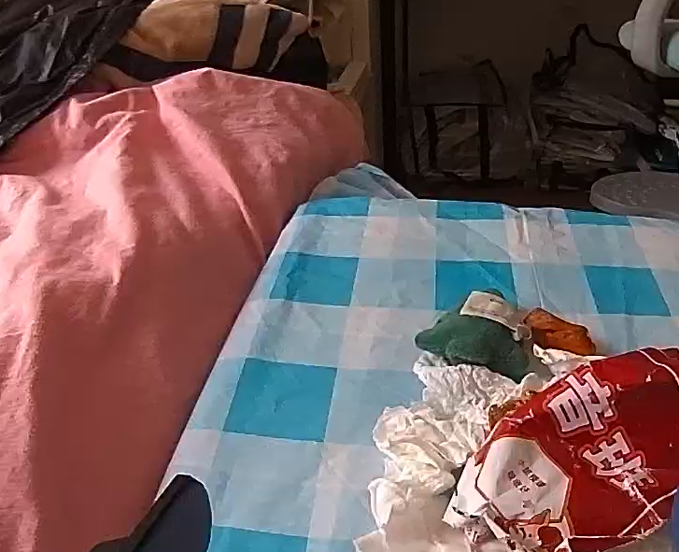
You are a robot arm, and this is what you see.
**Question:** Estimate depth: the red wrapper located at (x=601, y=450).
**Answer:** About 22.0 centimeters from the camera.

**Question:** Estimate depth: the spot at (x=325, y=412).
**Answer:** About 30.5 centimeters from the camera.

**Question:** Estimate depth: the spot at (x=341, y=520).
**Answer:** About 24.8 centimeters from the camera.

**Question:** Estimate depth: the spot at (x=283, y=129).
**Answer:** About 57.0 centimeters from the camera.

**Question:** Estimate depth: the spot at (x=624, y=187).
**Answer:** About 101.8 centimeters from the camera.

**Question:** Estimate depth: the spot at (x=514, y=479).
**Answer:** About 20.8 centimeters from the camera.

